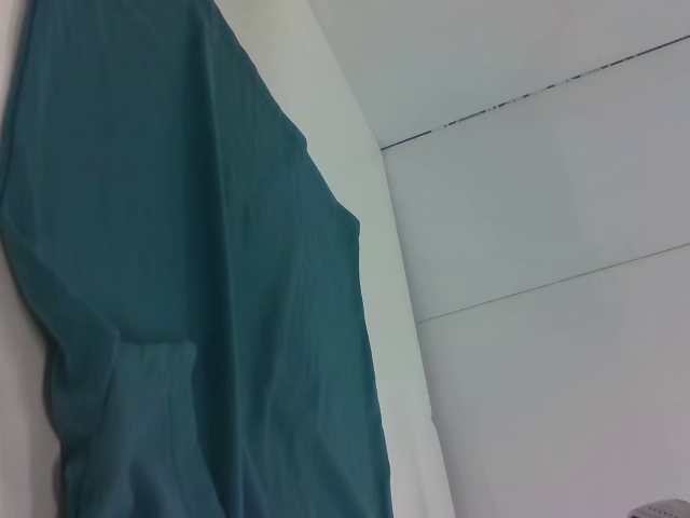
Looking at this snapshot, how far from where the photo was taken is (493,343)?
1052 millimetres

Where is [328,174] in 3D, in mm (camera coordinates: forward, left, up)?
(824, 12, 112)

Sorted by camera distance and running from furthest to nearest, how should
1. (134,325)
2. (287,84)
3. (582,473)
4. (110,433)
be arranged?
(582,473) > (287,84) > (134,325) > (110,433)

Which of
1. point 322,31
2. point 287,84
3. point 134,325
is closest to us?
point 134,325

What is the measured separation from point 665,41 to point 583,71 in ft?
0.467

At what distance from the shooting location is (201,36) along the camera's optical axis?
0.527 metres

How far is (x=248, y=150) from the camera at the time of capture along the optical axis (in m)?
0.559

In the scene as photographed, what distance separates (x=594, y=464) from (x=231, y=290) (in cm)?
71.6

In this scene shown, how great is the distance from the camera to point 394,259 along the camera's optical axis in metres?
1.092

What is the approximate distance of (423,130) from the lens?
4.190ft

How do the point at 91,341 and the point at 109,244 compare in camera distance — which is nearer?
the point at 91,341

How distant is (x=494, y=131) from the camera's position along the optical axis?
4.041 ft

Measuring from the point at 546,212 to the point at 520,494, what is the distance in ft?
1.521

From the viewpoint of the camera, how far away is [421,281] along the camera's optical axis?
1151 mm

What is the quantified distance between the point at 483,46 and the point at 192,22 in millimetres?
740

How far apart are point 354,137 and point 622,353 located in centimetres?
52.4

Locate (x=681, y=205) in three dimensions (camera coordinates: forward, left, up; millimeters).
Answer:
(1038, -538, 90)

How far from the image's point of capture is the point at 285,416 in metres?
0.457

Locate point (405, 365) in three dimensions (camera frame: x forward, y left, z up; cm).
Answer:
(92.2, -9.5, -14.4)

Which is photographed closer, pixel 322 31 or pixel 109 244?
pixel 109 244

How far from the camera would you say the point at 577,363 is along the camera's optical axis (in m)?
0.990

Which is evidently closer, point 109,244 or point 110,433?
point 110,433

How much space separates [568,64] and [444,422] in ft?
2.211
